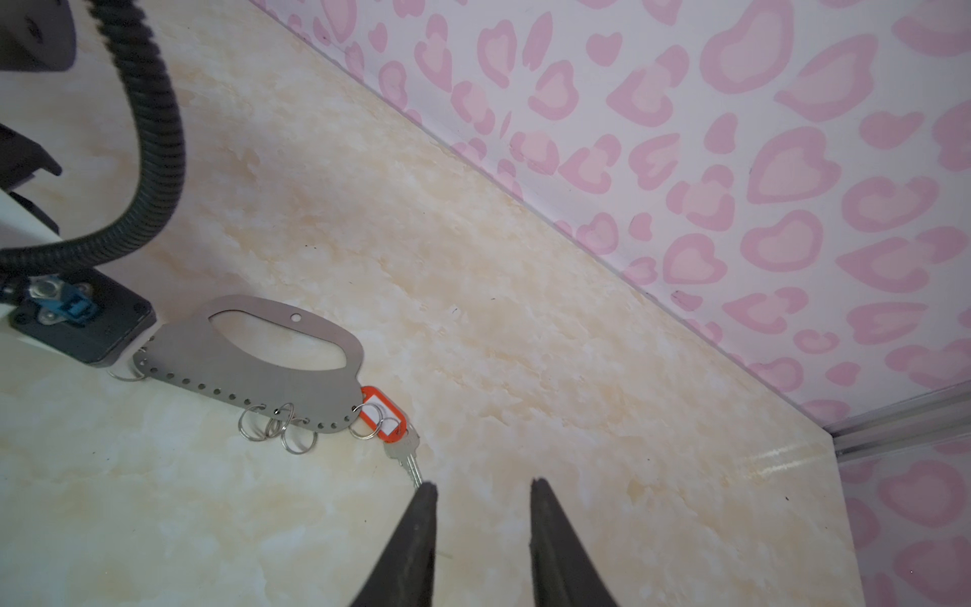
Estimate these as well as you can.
lateral offset of the orange tag located at x=390, y=412 from the gripper fingers? Answer in a sentence.
The arm's lateral step to align the jaws with the orange tag located at x=390, y=412 is 2.7in left.
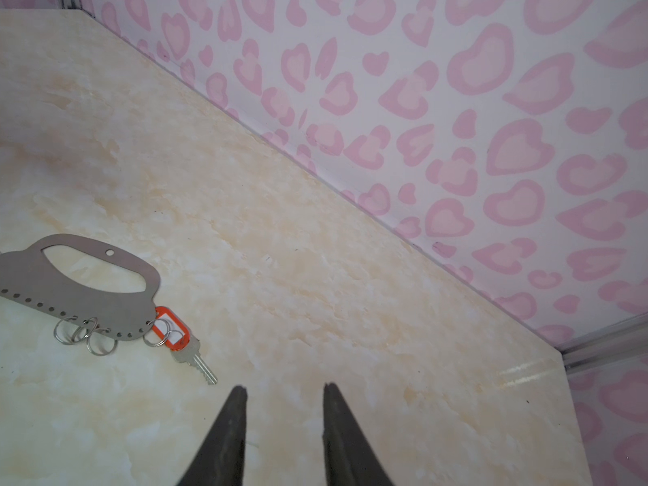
lateral offset of the orange-red tag located at x=174, y=337 from the gripper fingers? Answer in a sentence.
The arm's lateral step to align the jaws with the orange-red tag located at x=174, y=337 is 4.0in left.
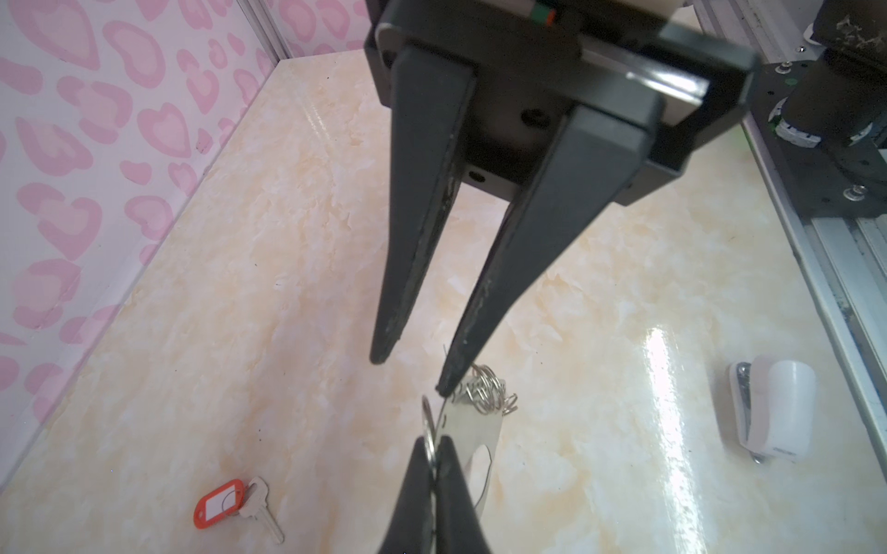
lateral offset of the orange-tagged key located at x=230, y=503 from the gripper fingers? Answer in a sentence.
The arm's lateral step to align the jaws with the orange-tagged key located at x=230, y=503 is 6.3in left.
